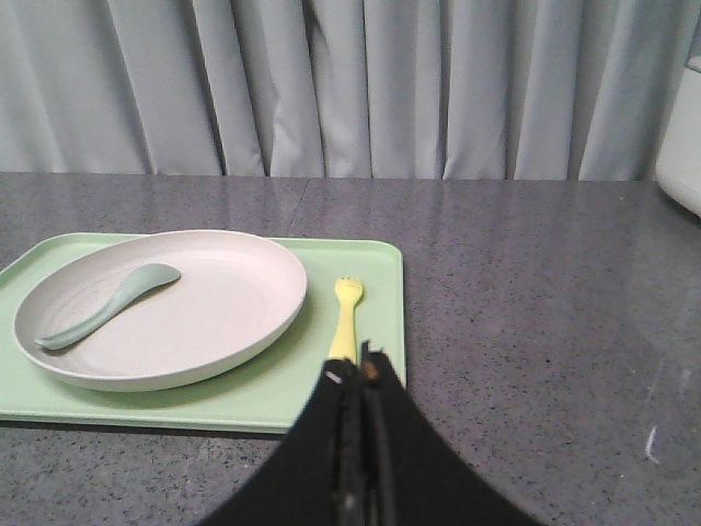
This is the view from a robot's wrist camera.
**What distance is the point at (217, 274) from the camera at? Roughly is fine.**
Roughly 20 inches.

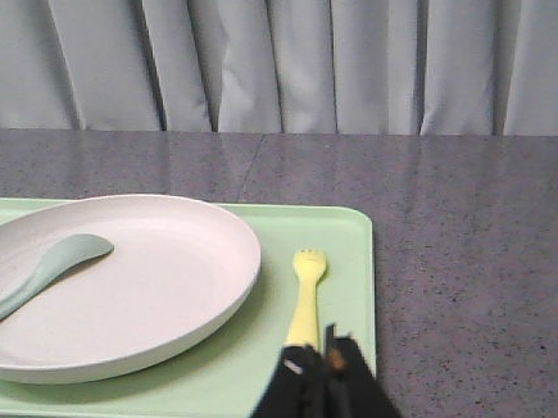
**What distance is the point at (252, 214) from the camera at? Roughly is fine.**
Roughly 22 inches.

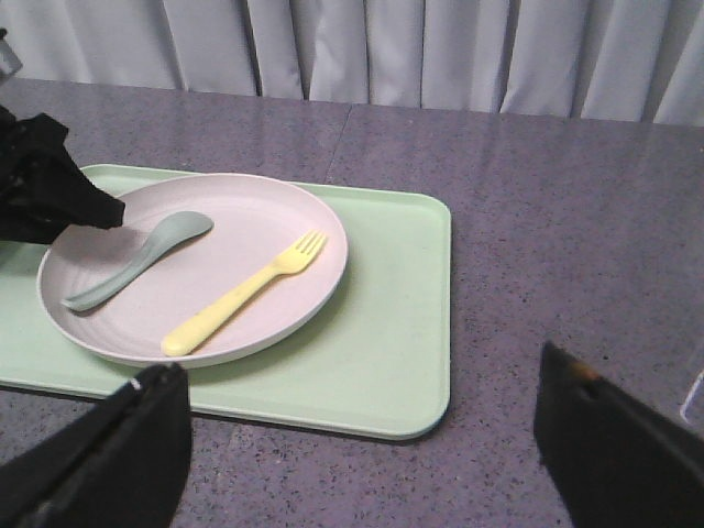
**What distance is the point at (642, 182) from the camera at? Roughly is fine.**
Roughly 22 inches.

